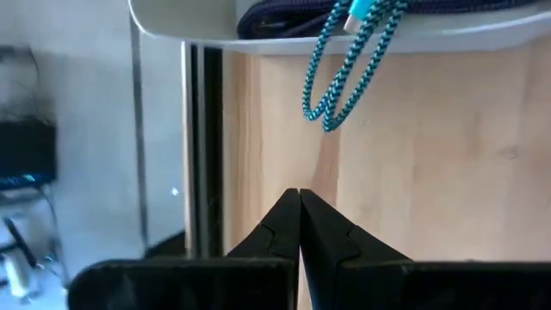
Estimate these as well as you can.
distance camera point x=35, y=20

2.06 meters

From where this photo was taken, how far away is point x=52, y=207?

2.31 meters

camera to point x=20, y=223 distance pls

2.57 meters

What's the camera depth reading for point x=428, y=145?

0.15 meters

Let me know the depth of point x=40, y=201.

2.39 meters

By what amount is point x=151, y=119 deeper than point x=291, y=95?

1.39 meters

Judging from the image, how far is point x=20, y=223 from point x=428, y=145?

3.52 meters

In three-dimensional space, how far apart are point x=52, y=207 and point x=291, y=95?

2.87 meters

